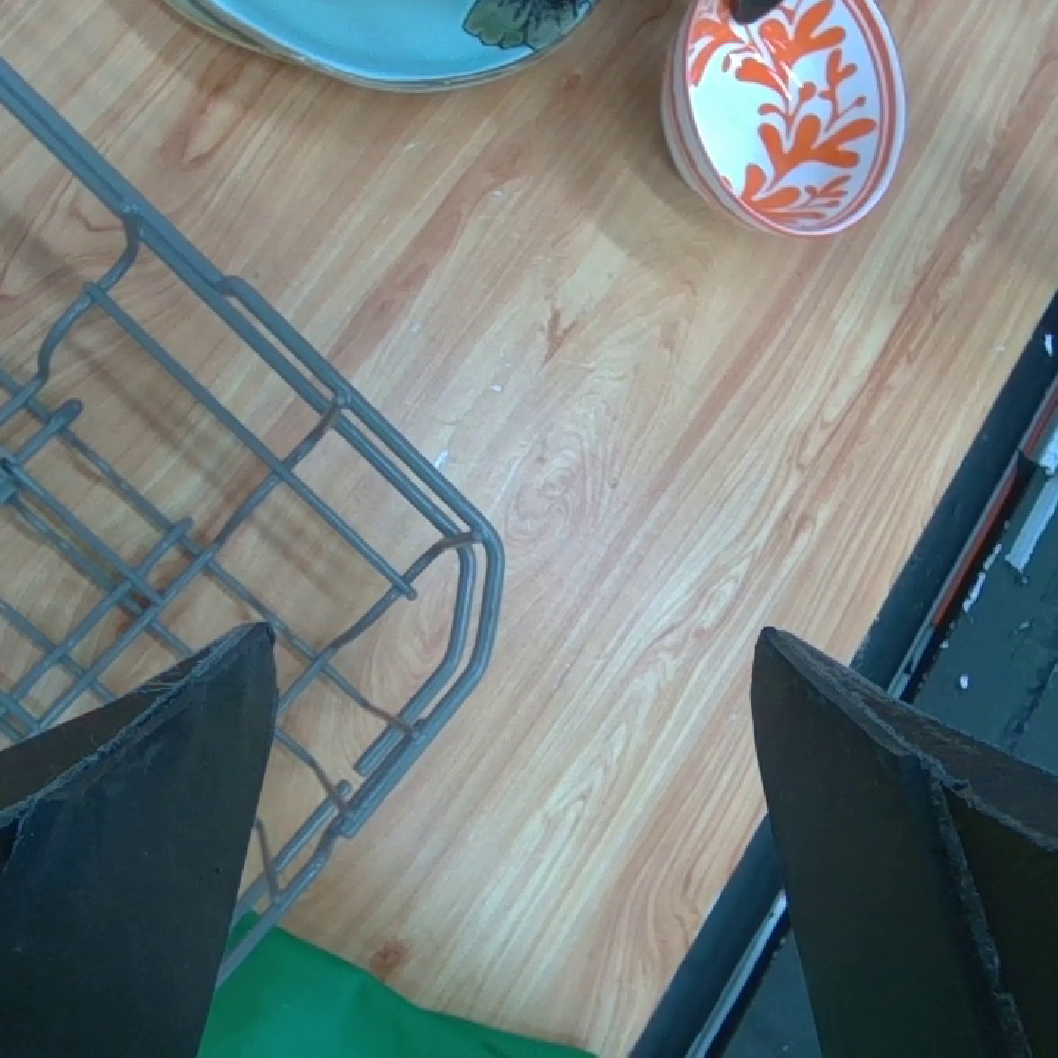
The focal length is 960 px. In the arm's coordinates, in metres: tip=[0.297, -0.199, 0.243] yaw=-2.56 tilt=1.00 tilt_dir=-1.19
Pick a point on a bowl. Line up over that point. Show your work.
Bowl: at (782, 85)
Spot straight below the gripper: (348, 638)
Error right in the image ≈ 0.184 m
Error up in the image ≈ 0.243 m
Image right, in the arm's axes = (cos(yaw), sin(yaw)) = (cos(-2.56), sin(-2.56)) = (-0.836, -0.549)
Image up, in the arm's axes = (-sin(yaw), cos(yaw)) = (0.549, -0.836)
Move = error right × image right + error up × image up = 0.184 × (-0.836, -0.549) + 0.243 × (0.549, -0.836) = (-0.020, -0.304) m
Target = tip + move = (0.297, -0.199) + (-0.020, -0.304) = (0.277, -0.503) m
Length of the move = √((-0.020)² + (-0.304)²) = 0.305 m
Lined up already (within 0.02 m)? 0.305 ≥ 0.02, so no
